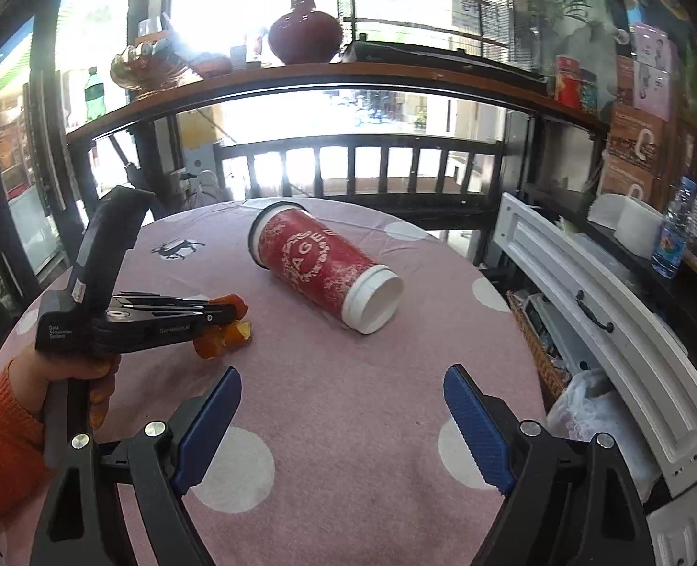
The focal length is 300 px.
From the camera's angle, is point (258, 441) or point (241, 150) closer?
point (258, 441)

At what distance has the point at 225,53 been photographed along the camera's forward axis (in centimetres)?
47.2

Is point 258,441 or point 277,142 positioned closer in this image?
point 258,441

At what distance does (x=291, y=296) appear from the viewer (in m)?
0.330

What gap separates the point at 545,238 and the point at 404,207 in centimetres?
83.2

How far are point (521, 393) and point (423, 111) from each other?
4.121 feet

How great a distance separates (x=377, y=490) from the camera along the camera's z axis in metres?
0.159

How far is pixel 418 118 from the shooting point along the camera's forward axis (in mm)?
1132

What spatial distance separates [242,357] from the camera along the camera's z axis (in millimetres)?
256

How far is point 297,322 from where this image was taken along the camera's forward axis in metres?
0.296

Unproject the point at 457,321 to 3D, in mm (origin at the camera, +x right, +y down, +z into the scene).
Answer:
(114, 40, 291)

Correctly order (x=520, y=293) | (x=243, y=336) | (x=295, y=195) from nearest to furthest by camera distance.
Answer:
(x=243, y=336) → (x=520, y=293) → (x=295, y=195)

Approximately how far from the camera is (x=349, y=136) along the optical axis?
1104mm

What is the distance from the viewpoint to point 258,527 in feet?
0.437

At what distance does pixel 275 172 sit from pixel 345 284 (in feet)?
3.517

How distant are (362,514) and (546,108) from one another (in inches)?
35.74

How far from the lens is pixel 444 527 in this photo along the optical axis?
0.431 feet

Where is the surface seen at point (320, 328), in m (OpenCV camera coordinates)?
(-0.027, 0.045, 0.287)

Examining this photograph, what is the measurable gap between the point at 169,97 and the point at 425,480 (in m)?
0.742

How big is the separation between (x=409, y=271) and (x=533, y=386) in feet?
0.676

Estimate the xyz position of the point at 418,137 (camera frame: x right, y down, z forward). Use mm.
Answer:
(298, -624, 1130)

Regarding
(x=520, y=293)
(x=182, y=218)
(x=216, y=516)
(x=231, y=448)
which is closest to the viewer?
(x=216, y=516)

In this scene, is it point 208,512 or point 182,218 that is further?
point 182,218
